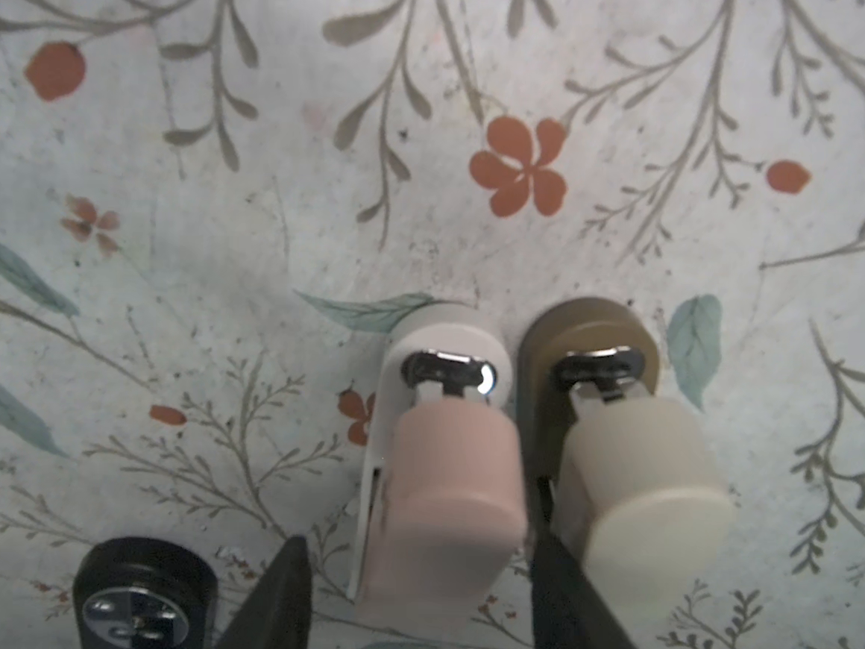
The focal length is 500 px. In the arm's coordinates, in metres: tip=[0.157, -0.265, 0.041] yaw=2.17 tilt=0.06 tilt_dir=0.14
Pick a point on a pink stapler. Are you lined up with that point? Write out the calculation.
Pink stapler: pixel (447, 481)
Spot straight below the gripper: (418, 431)
Gap right in the picture: about 0.005 m
Gap up in the picture: about 0.032 m (measured in the arm's xy plane; from this camera angle, the point appears below the landing spot)
Picture right, in the arm's axes = (cos(yaw), sin(yaw)) = (cos(2.17), sin(2.17)) = (-0.564, 0.826)
Picture up, in the arm's axes = (-sin(yaw), cos(yaw)) = (-0.826, -0.564)
Move = gap right * picture right + gap up * picture up = 0.005 * (-0.564, 0.826) + 0.032 * (-0.826, -0.564) = (-0.029, -0.014) m
Goal = tip + move = (0.157, -0.265) + (-0.029, -0.014) = (0.128, -0.279) m
Length of the move = sqrt((-0.029)^2 + (-0.014)^2) = 0.032 m
Lined up (within 0.02 m)? 0.032 >= 0.02, so no
